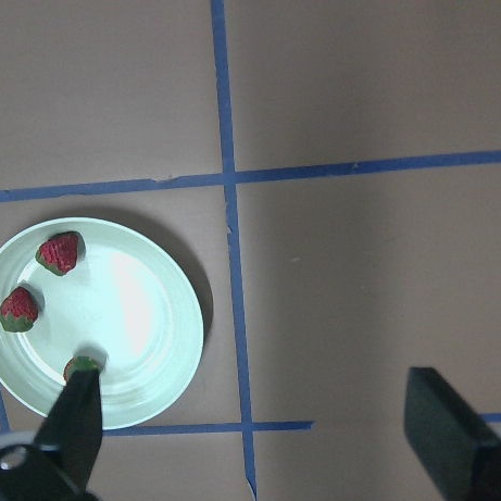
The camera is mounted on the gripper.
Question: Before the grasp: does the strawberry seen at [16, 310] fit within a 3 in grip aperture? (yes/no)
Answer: Yes.

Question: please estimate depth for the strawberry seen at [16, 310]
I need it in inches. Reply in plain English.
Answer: The camera depth at the strawberry seen at [16, 310] is 17 in.

